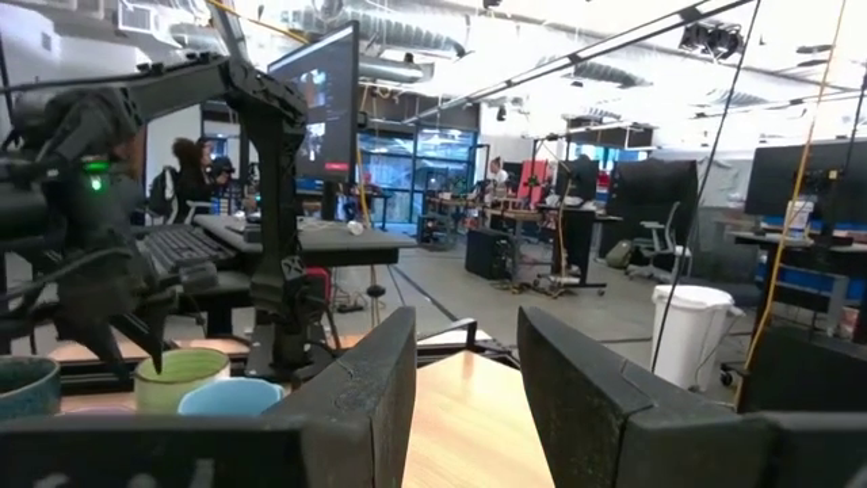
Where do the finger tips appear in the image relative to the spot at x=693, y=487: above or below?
In the image, the finger tips are above the spot at x=693, y=487.

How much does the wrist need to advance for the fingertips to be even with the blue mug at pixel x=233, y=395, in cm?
The blue mug at pixel x=233, y=395: 27.0 centimetres.

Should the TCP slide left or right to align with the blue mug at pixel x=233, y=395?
Going by the photo, left.

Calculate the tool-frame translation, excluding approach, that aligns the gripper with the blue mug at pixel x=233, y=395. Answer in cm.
Move 21.4 centimetres to the left and 24.5 centimetres down.

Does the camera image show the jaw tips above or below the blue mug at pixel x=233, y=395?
The jaw tips appear above the blue mug at pixel x=233, y=395 in the camera image.

